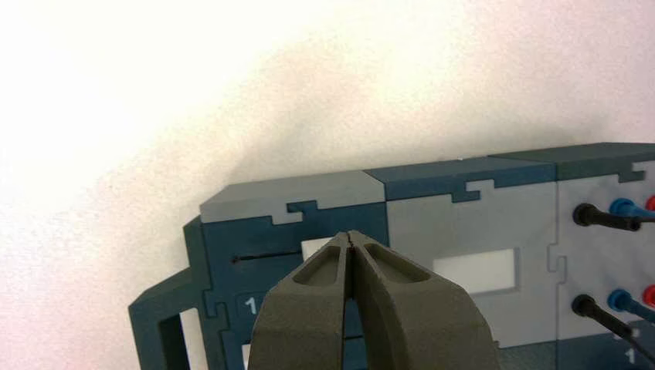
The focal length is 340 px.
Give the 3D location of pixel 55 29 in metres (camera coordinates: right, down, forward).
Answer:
(-0.192, -0.112, 0.235)

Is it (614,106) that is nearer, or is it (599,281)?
(599,281)

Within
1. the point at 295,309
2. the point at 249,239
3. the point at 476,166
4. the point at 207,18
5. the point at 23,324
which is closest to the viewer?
the point at 295,309

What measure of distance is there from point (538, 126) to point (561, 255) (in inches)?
4.86

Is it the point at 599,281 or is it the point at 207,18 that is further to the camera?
the point at 207,18

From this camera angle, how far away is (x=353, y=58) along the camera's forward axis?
25.2 centimetres

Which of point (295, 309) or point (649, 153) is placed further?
point (649, 153)

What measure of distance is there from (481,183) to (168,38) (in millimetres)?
233

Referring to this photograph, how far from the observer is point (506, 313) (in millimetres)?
197

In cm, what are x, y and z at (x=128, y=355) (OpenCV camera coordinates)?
(-16.4, 14.0, 27.4)

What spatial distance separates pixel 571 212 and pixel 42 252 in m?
0.368

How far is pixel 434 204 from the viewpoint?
0.184 meters

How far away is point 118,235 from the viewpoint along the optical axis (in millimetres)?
259

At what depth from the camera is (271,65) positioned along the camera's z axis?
0.816 ft

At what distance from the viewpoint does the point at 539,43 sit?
0.261 metres

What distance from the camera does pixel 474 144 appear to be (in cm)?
26.9

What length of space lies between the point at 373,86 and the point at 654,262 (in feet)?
0.689

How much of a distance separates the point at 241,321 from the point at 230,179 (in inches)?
4.43

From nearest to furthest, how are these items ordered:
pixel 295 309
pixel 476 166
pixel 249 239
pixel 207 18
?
pixel 295 309 < pixel 249 239 < pixel 476 166 < pixel 207 18

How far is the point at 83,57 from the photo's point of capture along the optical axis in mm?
239

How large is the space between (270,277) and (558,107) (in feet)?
0.857

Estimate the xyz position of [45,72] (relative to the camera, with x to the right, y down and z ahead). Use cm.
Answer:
(-20.2, -8.3, 23.8)

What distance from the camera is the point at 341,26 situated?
0.815 feet
